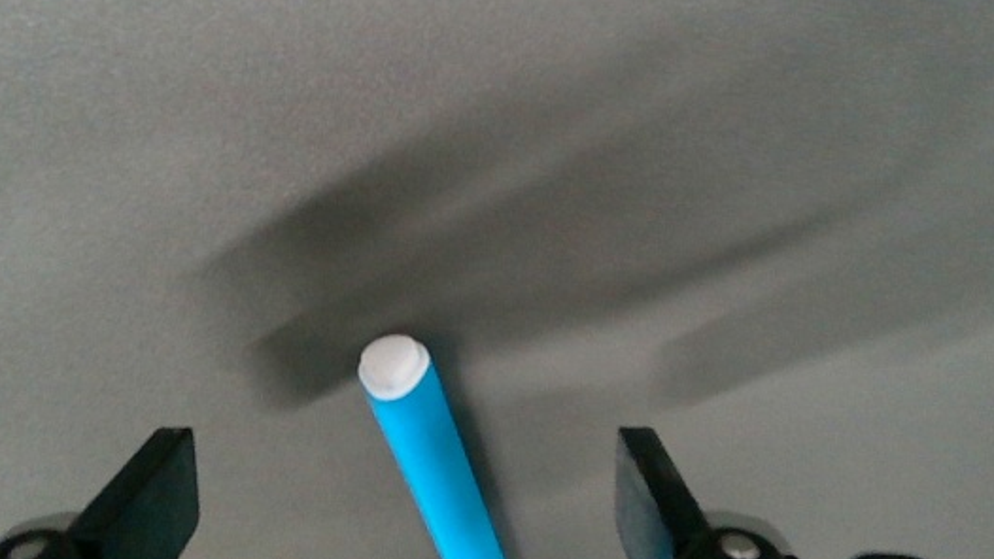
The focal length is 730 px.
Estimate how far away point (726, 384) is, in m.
0.16
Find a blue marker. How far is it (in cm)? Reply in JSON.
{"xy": [399, 378], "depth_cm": 14.3}
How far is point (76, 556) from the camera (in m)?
0.10
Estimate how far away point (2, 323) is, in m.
0.15
